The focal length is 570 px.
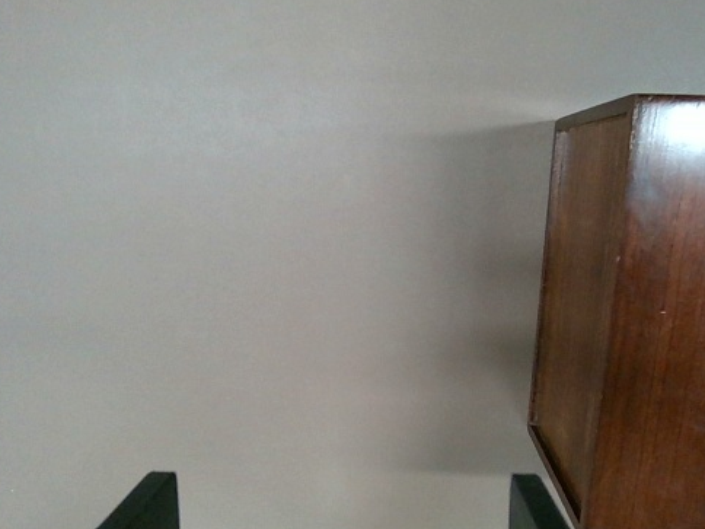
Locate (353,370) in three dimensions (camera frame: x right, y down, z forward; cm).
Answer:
(0.1, 12.2, 64.3)

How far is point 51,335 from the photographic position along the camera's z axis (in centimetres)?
66.9

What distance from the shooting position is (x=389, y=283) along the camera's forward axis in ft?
2.047

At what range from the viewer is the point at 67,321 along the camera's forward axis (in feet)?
2.179

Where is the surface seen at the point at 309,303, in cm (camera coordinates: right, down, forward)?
(-4.8, 4.5, 63.6)

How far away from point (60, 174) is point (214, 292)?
8.31 inches

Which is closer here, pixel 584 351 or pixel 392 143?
pixel 584 351

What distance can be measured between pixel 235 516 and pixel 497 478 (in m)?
0.323

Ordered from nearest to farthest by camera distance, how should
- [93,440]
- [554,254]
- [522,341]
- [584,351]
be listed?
1. [584,351]
2. [554,254]
3. [522,341]
4. [93,440]

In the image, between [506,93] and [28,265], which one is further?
[28,265]

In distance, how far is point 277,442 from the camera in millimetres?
665

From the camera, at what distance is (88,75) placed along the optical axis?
61.8 centimetres

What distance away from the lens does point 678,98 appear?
0.374 meters

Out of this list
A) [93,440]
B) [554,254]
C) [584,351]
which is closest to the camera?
[584,351]

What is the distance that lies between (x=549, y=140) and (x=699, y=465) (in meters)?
0.338

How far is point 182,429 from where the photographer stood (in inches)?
26.51

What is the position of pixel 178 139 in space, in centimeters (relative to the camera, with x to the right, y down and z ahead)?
(-18.6, -13.4, 62.1)

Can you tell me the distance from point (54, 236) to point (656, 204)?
60.8 cm

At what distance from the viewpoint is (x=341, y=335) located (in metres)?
0.638

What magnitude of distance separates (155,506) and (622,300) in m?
0.359

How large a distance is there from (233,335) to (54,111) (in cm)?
30.9

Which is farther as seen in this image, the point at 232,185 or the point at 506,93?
the point at 232,185

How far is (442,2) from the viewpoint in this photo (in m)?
0.575
